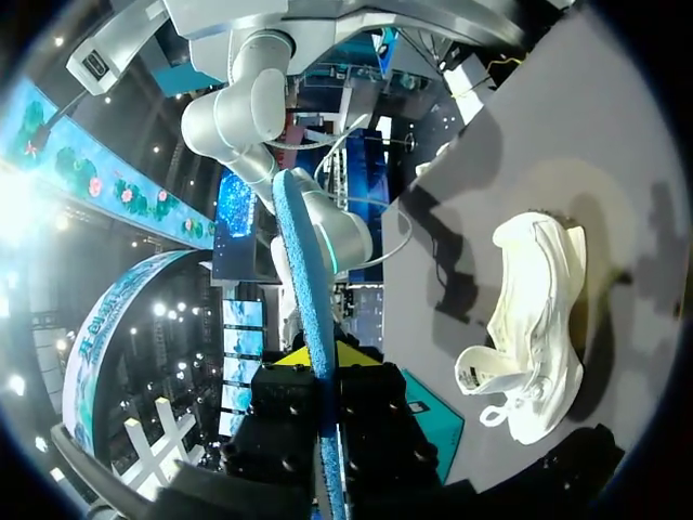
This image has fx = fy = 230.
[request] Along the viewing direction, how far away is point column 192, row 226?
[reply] about 4.8 metres
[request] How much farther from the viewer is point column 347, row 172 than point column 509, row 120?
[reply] about 2.1 metres
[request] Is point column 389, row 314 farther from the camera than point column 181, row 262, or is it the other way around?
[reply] point column 181, row 262
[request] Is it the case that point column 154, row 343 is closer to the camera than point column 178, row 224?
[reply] yes
